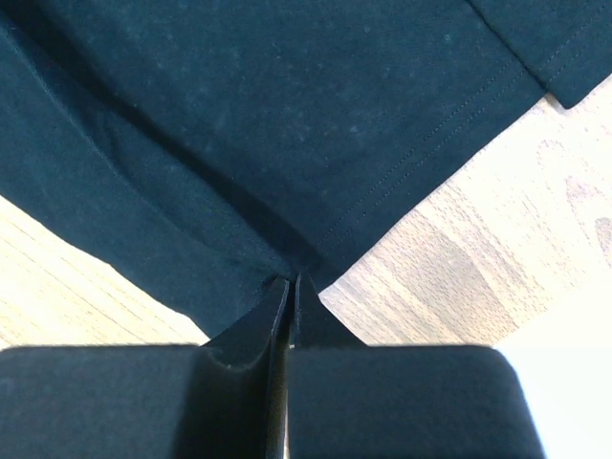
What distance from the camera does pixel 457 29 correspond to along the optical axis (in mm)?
151

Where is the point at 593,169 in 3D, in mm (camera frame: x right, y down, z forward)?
(130, -29, 170)

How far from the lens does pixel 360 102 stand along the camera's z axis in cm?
16.2

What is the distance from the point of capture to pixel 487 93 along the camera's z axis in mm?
158

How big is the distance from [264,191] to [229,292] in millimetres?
51

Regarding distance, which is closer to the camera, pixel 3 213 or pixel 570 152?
pixel 570 152

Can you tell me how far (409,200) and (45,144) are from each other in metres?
0.162

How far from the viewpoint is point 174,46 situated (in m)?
0.157

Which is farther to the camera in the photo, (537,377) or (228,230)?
(537,377)

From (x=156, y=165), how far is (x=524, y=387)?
23.2 centimetres

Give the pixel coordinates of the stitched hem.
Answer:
[421, 154]

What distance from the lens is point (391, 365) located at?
0.033m

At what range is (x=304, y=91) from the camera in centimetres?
16.1

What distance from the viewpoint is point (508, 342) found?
20.6 cm

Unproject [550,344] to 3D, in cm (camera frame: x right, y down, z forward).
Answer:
(13.4, 6.2, 20.6)

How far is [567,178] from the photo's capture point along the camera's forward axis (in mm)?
172

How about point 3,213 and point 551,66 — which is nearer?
point 551,66

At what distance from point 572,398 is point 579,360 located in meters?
0.027
